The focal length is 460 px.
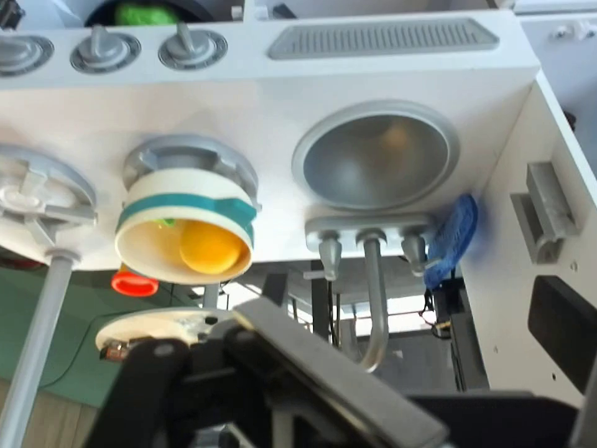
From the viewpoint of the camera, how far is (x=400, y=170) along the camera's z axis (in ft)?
1.51

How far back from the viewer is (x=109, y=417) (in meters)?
0.08

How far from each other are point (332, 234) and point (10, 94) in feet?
1.09

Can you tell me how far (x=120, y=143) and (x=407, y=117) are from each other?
0.851 feet

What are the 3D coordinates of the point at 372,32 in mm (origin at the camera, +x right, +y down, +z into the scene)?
(63, -164, 388)

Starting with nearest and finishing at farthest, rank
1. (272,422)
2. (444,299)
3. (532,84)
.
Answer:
(272,422)
(532,84)
(444,299)

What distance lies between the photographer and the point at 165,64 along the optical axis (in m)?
0.38

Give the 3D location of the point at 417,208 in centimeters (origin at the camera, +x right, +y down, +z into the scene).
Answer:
(13.7, -1.8, 51.7)

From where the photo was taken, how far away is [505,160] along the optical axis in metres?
0.43

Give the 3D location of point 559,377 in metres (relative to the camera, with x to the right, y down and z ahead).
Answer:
(0.206, 0.121, 0.347)

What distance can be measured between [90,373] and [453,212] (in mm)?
2804

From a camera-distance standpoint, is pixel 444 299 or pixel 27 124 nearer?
pixel 27 124

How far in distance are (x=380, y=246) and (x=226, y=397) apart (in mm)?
439

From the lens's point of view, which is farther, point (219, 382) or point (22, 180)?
point (22, 180)

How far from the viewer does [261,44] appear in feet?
1.27

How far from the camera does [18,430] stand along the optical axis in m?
0.48

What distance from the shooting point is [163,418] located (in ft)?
0.28

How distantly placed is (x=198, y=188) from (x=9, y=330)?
2.30 m

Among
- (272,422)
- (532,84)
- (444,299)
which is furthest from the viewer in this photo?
(444,299)

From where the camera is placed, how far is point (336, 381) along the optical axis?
0.09 m

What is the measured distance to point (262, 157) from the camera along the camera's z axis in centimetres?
44.7

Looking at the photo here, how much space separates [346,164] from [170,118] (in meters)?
0.17
